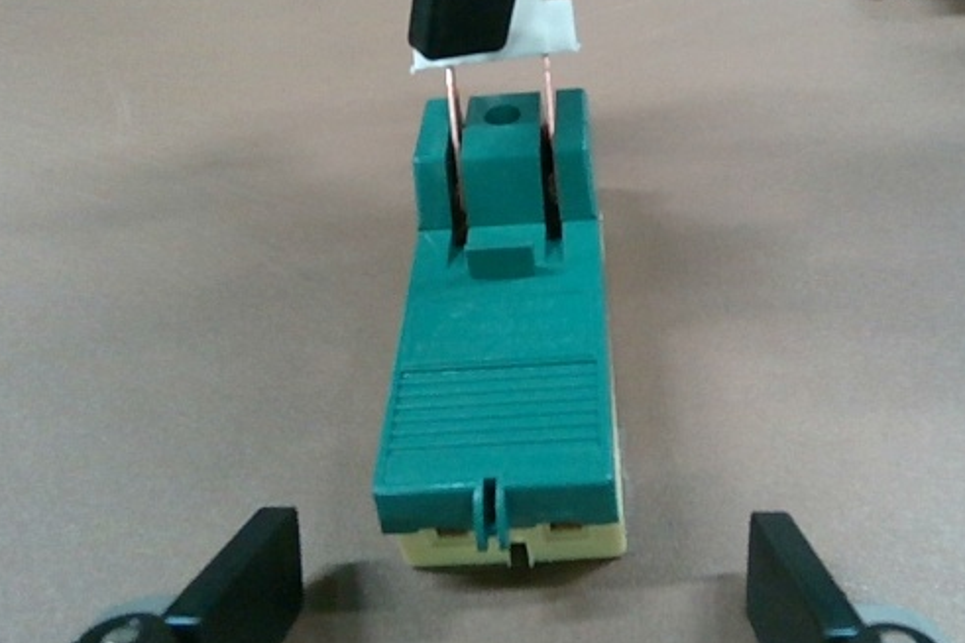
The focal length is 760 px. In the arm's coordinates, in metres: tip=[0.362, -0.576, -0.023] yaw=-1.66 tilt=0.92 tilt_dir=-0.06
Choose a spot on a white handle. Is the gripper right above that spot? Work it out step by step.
White handle: pixel (539, 28)
Where the gripper would land: (524, 554)
Gap right in the picture ≈ 0.008 m
Gap up in the picture ≈ 0.094 m
Picture right, in the arm's axes = (cos(yaw), sin(yaw)) = (cos(-1.66), sin(-1.66)) = (-0.089, -0.996)
Picture up, in the arm's axes = (-sin(yaw), cos(yaw)) = (0.996, -0.089)
Move = gap right · picture right + gap up · picture up = 0.008 · (-0.089, -0.996) + 0.094 · (0.996, -0.089) = (0.093, -0.016) m
Target = tip + move = (0.362, -0.576) + (0.093, -0.016) = (0.455, -0.592) m
Distance to move = √(0.093² + (-0.016)²) = 0.094 m
Lined up (within 0.02 m)? 0.094 ≥ 0.02, so no
